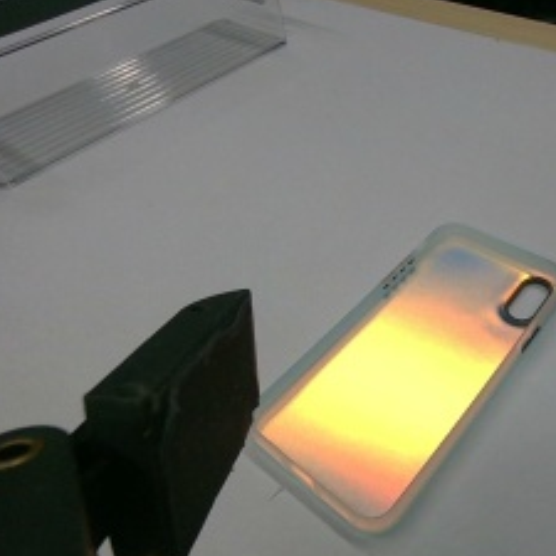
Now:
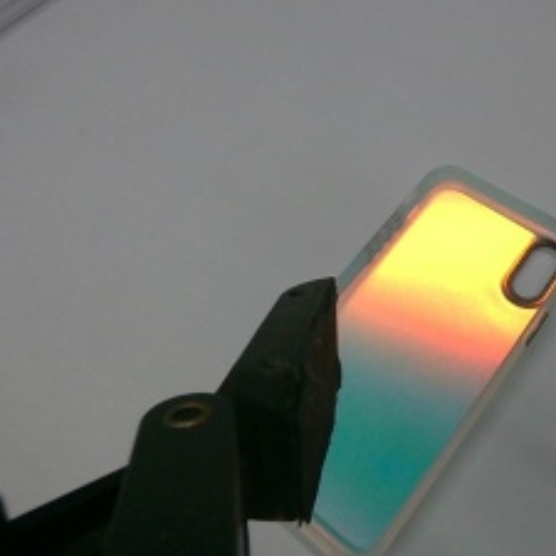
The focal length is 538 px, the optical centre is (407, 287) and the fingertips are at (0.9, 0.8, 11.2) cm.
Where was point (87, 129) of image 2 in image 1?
[156, 203]
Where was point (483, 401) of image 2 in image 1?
[485, 395]
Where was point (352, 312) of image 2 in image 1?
[368, 332]
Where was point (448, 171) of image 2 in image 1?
[453, 228]
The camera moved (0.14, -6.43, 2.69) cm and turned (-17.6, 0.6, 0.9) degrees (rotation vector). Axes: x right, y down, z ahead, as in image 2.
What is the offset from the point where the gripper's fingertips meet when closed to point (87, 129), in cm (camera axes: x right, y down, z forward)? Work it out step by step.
Match in image 1: (156, 203)
Lens distortion: small
Without the rotation = (156, 203) rotated by (17.6, -0.6, -0.9) degrees = (120, 23)
Parallax in y = 23 − 129 = -106 px
Pixels from centre = 23 − 287 = -264 px
Depth = (focal length × move down − pixels from centre × move ahead) / parallax = (538 × (-6.43) − (-264) × 2.69) / (-106) = (-3459.34 − (-710.16)) / (-106) = -2749.18 / (-106) = 25.9 cm
Right of the camera ≈ -15.6 cm
Down from the camera ≈ -7.7 cm
Offset = (right, down, depth) − fingertips = (-15.6, -7.7, 25.9) − (0.9, 0.8, 11.2) = (-16.5, -8.5, 14.7) cm
Is that point where the fingertips would close? no
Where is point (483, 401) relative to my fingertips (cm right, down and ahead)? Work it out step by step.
Match in image 1: (485, 395)
Lens distortion: small
Without the rotation = (485, 395) rotated by (17.6, -0.6, -0.9) degrees = (479, 227)
Parallax in y = 227 − 401 = -174 px
Pixels from centre = 227 − 287 = -60 px
Depth = (focal length × move down − pixels from centre × move ahead) / parallax = (538 × (-6.43) − (-60) × 2.69) / (-174) = (-3459.34 − (-161.4)) / (-174) = -3297.94 / (-174) = 19.0 cm
Right of the camera = (x − centre x) × depth / focal length = (483 − 407) × 19.0 / 538 = 2.7 cm
Down from the camera = (y − centre y) × depth / focal length = (401 − 287) × 19.0 / 538 = 4.0 cm
Offset = (right, down, depth) − fingertips = (2.7, 4.0, 19.0) − (0.9, 0.8, 11.2) = (1.8, 3.2, 7.8) cm
Is that point where the fingertips would close? no
